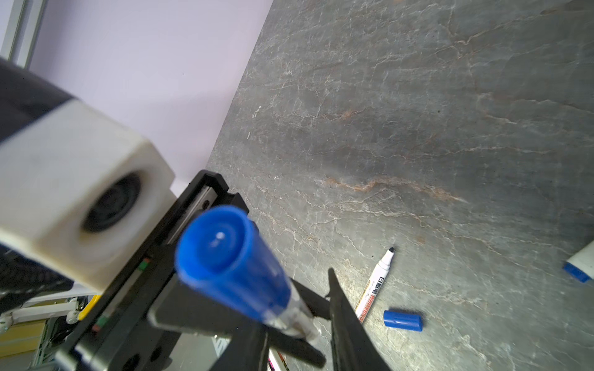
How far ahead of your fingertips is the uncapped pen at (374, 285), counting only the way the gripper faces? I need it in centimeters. 9.3 centimeters
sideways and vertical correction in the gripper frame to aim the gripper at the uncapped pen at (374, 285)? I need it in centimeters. Right: 8.4 centimeters, down: 11.5 centimeters
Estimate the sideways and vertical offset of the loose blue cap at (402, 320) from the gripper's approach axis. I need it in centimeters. Right: 10.3 centimeters, down: 12.3 centimeters
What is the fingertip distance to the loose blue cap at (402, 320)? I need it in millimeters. 172 millimeters
